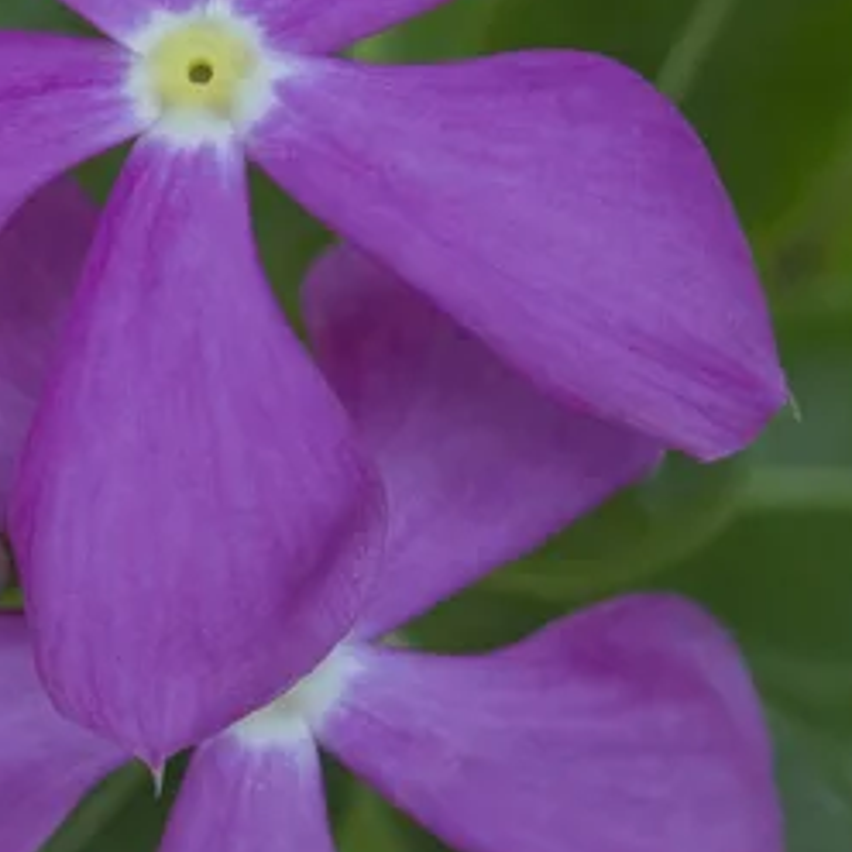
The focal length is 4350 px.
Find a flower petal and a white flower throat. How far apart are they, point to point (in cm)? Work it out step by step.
Flower petal: pixel (187, 475), depth ≈ 16.1 cm
White flower throat: pixel (200, 77), depth ≈ 17.1 cm
Offset in the image plane ≈ 1.5 cm
Depth offset = 17.1 − 16.1 = 1.0 cm
Straight-line distance = √(offset in the image plane² + depth offset²) = √(1.5² + 1.0²) = 1.8 cm
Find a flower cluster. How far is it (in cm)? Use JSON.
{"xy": [231, 431], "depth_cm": 16.3}
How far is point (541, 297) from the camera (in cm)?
16.2
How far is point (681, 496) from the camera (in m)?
0.183
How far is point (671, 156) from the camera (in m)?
0.162
